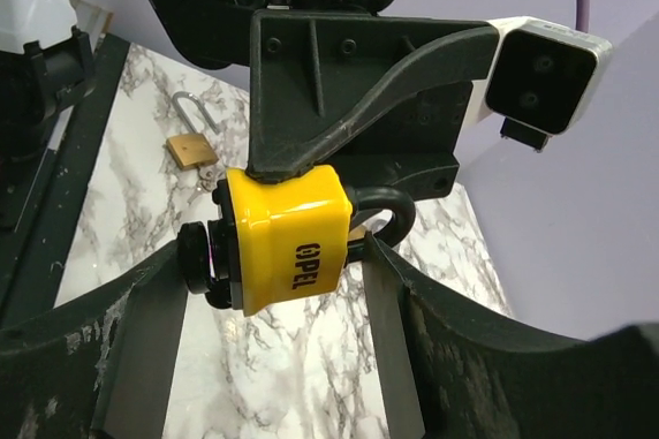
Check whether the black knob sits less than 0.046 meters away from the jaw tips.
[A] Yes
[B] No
[A] Yes
